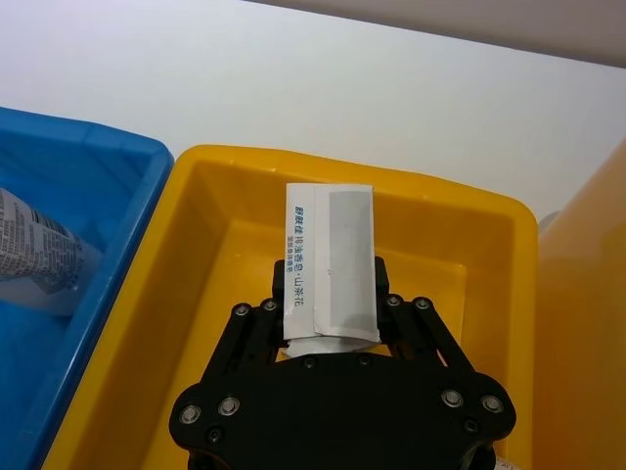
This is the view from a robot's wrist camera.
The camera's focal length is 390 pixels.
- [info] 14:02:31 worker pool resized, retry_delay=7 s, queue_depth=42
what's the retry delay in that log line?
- 7 s
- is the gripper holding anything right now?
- yes, it's holding a white cardboard box with blue chinese text on it.
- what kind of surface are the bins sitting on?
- they look to be on a plain white surface.
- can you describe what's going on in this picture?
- a black gripper is holding a small white box with blue chinese writing over a yellow bin. to the left there's a blue bin with a bottle-like item in it, and part of an orange object shows on the right. the background is a plain white surface.
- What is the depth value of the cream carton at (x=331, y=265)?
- around 5.9 inches
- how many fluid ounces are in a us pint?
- there are 16 us fluid ounces in a us pint.
